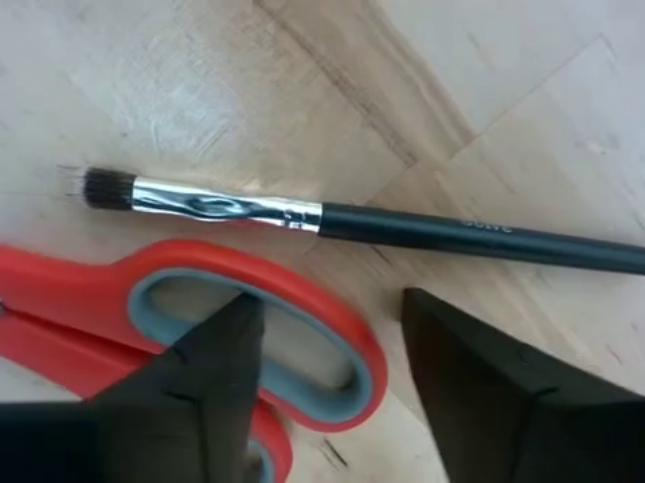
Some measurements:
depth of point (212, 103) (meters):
0.087
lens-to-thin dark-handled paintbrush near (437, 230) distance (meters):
0.094
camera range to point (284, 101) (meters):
0.087
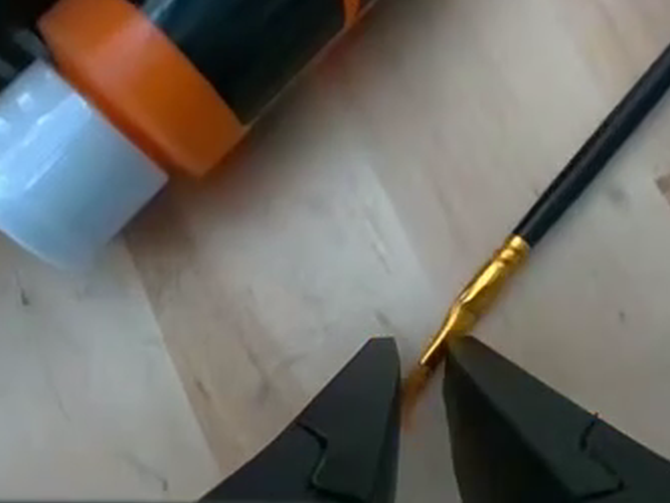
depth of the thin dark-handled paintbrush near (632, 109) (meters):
0.112
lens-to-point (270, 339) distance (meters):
0.111
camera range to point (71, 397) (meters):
0.111
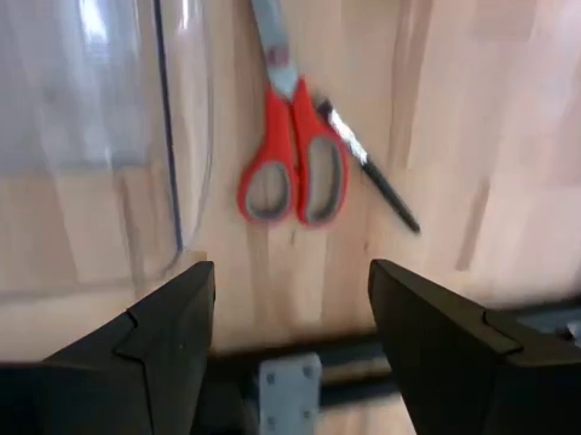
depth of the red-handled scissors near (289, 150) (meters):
0.248
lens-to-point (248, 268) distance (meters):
0.287
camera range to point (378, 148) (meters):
0.272
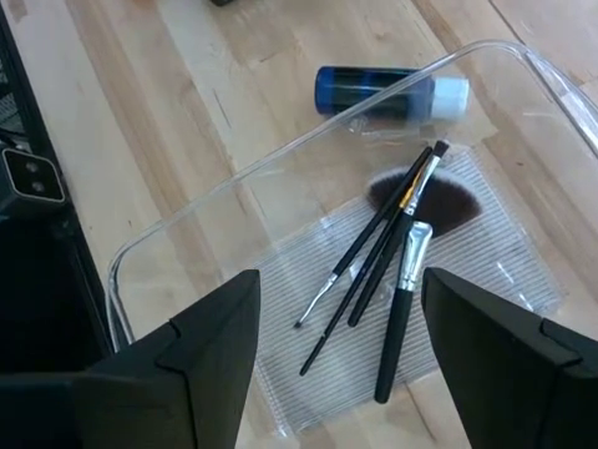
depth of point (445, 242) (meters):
0.267
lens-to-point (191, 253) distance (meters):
0.316
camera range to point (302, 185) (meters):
0.300
